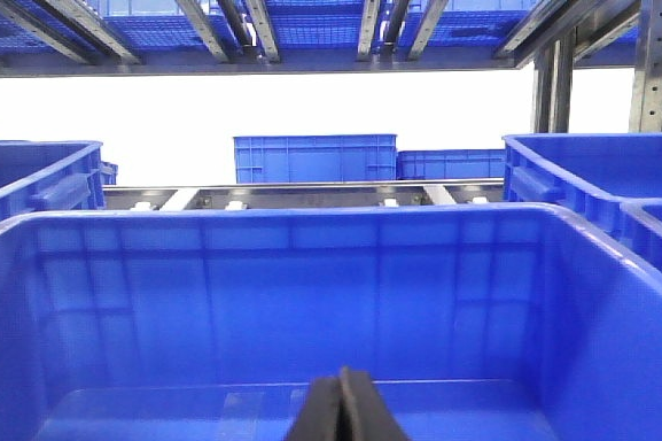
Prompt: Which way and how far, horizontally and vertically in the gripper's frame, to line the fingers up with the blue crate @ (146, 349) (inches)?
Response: Left by 6.4 inches, down by 6.6 inches

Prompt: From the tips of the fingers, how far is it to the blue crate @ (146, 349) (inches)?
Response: Around 15.9 inches

